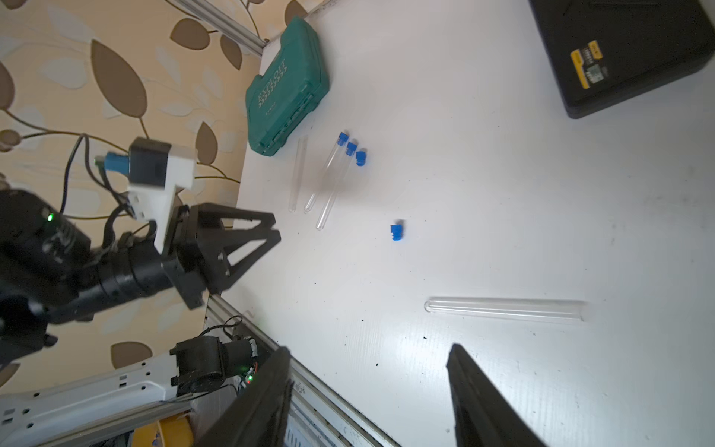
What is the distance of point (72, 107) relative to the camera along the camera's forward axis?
20.92 inches

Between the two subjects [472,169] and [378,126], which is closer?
[472,169]

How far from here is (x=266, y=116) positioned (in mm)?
553

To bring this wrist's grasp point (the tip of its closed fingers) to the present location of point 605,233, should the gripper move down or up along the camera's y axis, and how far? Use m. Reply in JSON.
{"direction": "up", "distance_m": 0.038}

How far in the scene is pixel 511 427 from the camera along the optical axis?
61 millimetres

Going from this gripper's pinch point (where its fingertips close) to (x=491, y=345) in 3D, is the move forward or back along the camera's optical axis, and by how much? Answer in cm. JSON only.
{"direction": "forward", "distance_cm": 16.9}

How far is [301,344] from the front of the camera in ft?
1.502

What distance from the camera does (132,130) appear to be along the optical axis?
0.603 m

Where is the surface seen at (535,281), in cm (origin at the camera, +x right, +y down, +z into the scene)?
(17.0, 5.8, 24.8)

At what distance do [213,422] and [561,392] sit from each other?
762 mm

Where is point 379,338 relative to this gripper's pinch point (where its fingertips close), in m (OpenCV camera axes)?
(0.023, 0.107, 0.258)

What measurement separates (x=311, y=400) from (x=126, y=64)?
79.3 cm

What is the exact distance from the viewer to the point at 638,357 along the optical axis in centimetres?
19.9

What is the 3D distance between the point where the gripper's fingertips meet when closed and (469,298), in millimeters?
227

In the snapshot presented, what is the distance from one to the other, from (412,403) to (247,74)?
889mm

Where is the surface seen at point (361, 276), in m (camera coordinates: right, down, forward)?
(-0.003, 0.083, 0.388)

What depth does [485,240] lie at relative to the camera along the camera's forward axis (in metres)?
0.282

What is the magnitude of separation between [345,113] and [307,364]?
0.428 meters

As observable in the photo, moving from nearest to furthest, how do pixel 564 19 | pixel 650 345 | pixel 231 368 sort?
1. pixel 650 345
2. pixel 564 19
3. pixel 231 368

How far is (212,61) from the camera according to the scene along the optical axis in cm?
70.6

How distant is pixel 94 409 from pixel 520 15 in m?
0.775

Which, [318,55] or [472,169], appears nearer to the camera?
[472,169]

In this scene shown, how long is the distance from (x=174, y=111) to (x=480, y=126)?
0.747 metres

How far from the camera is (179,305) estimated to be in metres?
0.738

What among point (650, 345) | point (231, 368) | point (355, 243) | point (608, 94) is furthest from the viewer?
point (231, 368)

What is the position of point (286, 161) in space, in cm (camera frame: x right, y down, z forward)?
(-17.7, -12.2, 57.6)

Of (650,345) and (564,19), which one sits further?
(564,19)
